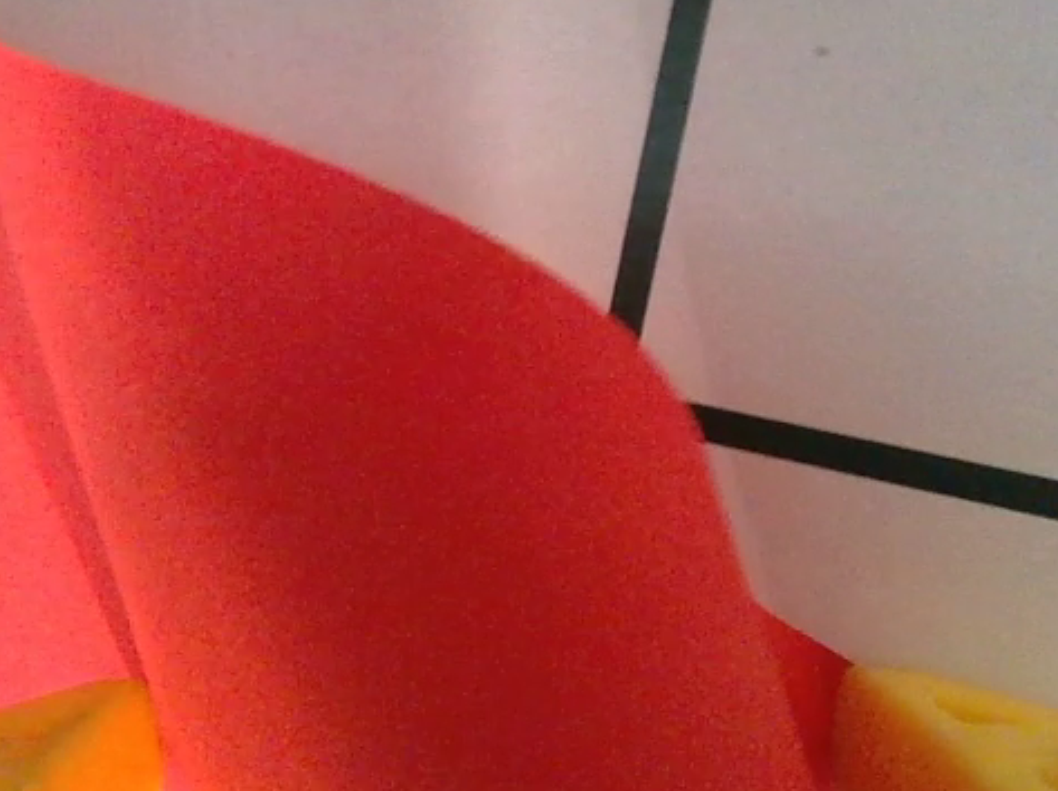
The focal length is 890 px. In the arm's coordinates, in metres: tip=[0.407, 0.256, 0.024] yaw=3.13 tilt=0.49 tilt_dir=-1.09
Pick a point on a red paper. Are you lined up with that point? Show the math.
Red paper: pixel (146, 396)
Spot straight below the gripper: (490, 721)
Gap right in the image ≈ -0.040 m
Gap up in the image ≈ 0.035 m
Image right, in the arm's axes = (cos(yaw), sin(yaw)) = (cos(3.13), sin(3.13)) = (-1.000, 0.012)
Image up, in the arm's axes = (-sin(yaw), cos(yaw)) = (-0.012, -1.000)
Move = gap right × image right + gap up × image up = -0.040 × (-1.000, 0.012) + 0.035 × (-0.012, -1.000) = (0.040, -0.035) m
Target = tip + move = (0.407, 0.256) + (0.040, -0.035) = (0.447, 0.221) m
Distance to move = √(0.040² + (-0.035)²) = 0.053 m
Lined up (within 0.02 m)? 0.053 ≥ 0.02, so no
